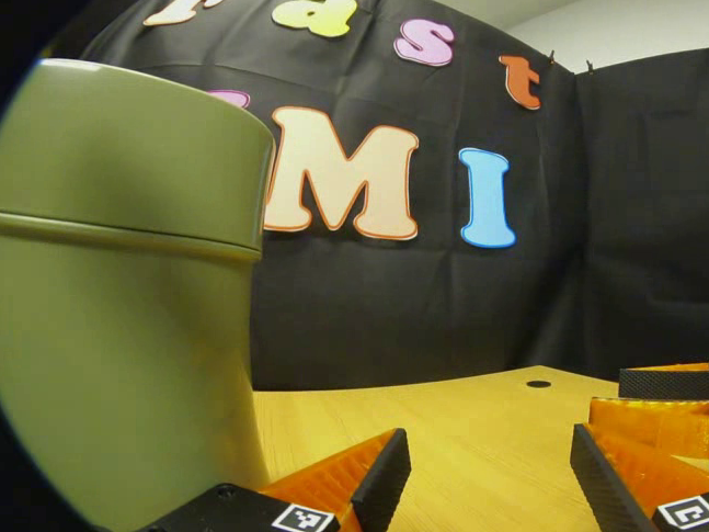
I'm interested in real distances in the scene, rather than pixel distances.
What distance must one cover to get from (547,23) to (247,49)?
1682 millimetres

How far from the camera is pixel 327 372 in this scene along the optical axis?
0.684 metres

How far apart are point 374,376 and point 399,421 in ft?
0.730

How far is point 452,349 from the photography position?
0.773 meters

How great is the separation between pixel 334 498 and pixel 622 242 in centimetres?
99.3

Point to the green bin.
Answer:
[115, 313]

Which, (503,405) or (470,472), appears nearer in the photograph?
(470,472)

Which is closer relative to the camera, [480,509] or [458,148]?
[480,509]

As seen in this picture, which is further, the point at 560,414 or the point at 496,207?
the point at 496,207

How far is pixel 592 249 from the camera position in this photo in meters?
0.823

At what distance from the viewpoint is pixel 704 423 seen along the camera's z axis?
10.3 cm

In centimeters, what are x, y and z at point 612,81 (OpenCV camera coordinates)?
(79.7, -75.5, 80.6)

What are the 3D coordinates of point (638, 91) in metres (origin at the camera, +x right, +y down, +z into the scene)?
(0.837, -0.680, 0.724)

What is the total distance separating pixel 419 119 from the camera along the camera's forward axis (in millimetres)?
782

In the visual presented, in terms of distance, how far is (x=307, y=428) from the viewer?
45.3 centimetres

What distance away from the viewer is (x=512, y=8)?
1563mm

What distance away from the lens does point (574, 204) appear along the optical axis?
91.4 cm

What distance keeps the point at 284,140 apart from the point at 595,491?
2.404 ft
